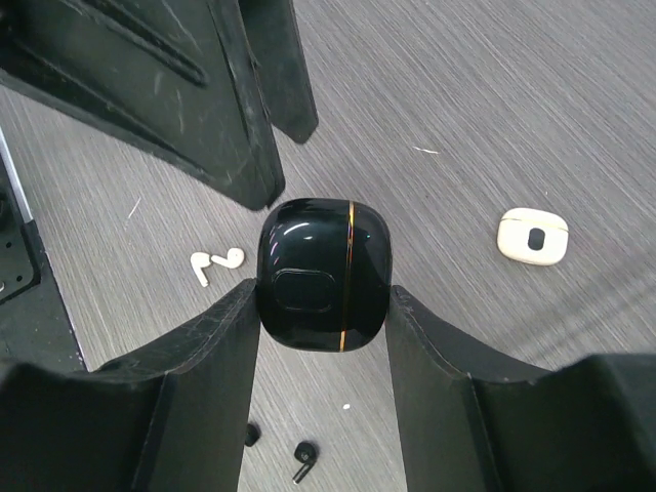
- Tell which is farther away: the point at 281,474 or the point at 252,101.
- The point at 281,474
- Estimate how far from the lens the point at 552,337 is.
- 319 millimetres
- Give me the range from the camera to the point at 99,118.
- 96 millimetres
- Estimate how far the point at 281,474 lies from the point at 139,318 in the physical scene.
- 186 millimetres
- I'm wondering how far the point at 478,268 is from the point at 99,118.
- 310 millimetres
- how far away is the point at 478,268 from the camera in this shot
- 342 millimetres
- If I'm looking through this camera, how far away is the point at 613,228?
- 336 millimetres
